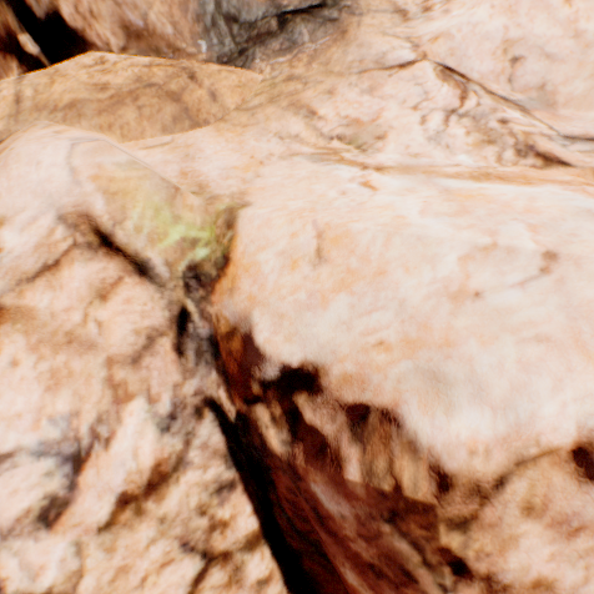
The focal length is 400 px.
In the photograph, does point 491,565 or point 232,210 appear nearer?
point 491,565

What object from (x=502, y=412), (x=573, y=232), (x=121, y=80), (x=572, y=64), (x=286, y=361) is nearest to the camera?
(x=502, y=412)

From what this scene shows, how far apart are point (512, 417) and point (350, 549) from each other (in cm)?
217

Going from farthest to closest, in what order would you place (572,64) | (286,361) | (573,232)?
(572,64), (286,361), (573,232)

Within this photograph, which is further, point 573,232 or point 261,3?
point 261,3

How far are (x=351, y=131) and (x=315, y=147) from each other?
67 cm

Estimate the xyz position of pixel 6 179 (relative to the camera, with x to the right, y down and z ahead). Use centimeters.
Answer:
(-382, -156, 533)

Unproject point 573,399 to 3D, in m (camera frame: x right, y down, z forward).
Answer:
(2.02, 0.75, 2.89)

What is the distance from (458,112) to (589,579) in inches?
228

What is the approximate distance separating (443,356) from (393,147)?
12.4 ft

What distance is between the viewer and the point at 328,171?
586 cm

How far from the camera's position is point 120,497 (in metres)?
4.76

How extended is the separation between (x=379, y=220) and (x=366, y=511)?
288 cm

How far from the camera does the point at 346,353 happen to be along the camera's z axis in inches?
161

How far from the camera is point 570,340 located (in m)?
3.06

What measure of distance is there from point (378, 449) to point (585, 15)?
26.1 feet

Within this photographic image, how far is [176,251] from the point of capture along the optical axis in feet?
17.5

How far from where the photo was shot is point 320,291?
4.40 meters

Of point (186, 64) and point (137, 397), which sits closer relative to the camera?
point (137, 397)

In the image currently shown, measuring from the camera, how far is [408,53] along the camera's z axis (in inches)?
284

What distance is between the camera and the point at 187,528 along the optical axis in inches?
194

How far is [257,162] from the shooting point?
648 cm

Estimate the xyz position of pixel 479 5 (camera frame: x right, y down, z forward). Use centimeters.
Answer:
(331, -527, 704)
